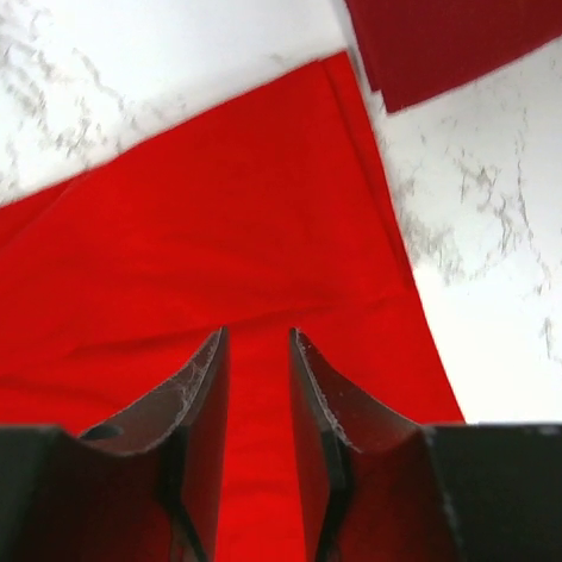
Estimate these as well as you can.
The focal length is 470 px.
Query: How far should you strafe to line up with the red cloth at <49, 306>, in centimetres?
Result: Approximately 13.4 centimetres to the left.
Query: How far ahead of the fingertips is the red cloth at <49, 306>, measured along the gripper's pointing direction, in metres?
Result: Close to 0.098 metres.
